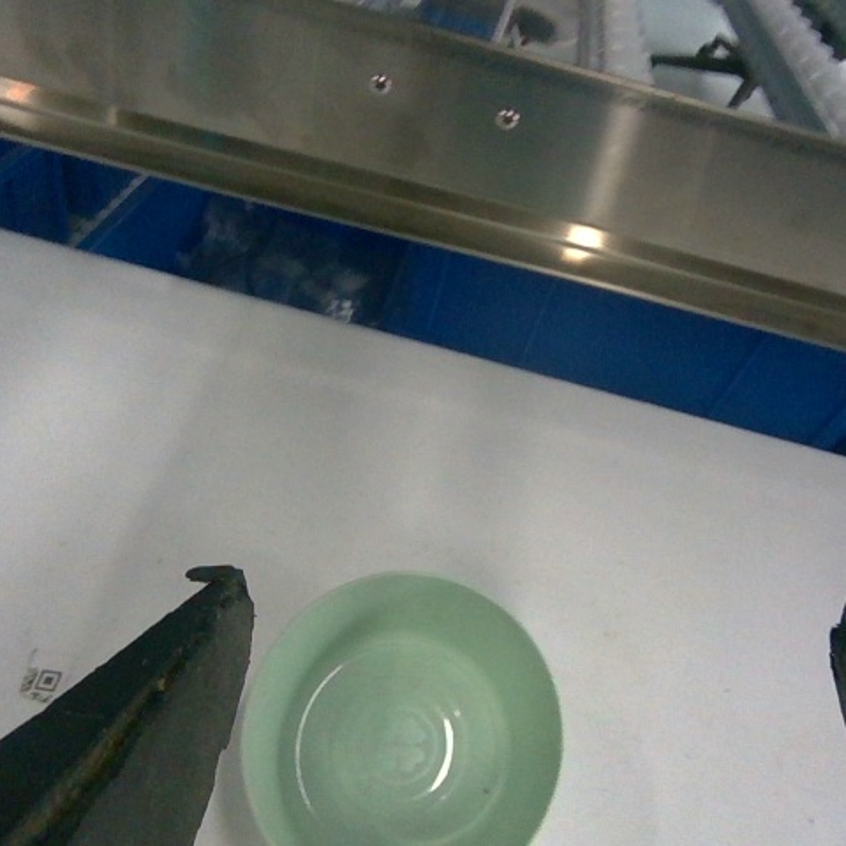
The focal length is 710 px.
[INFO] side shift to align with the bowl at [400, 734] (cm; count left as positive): 4.6
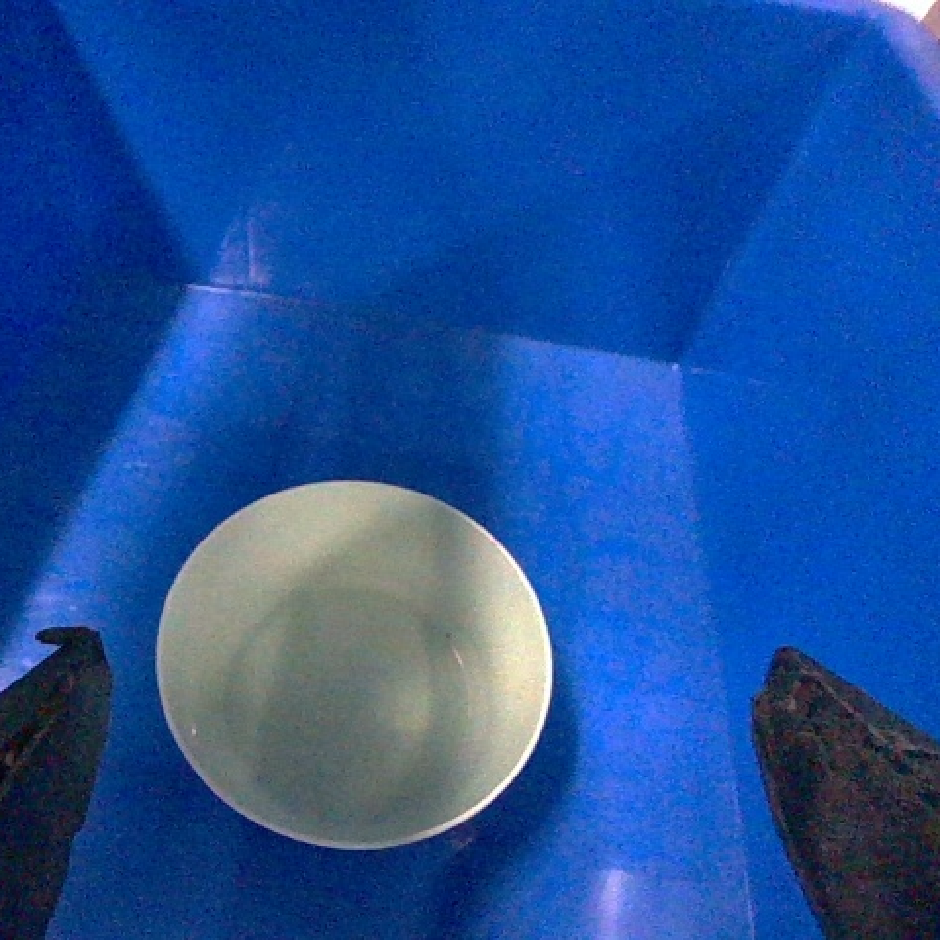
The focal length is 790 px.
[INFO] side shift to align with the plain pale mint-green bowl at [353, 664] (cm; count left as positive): 1.5
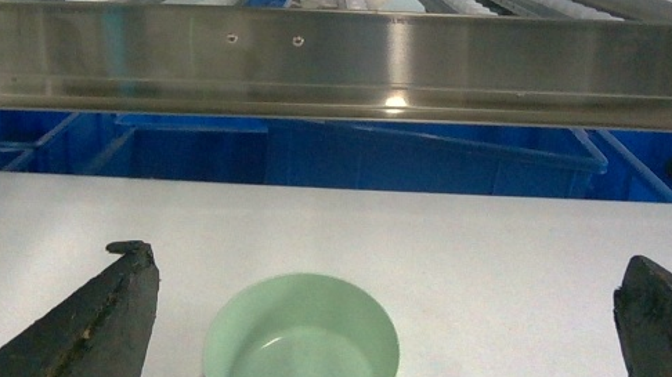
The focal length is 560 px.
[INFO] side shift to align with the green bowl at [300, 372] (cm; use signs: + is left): 3.8
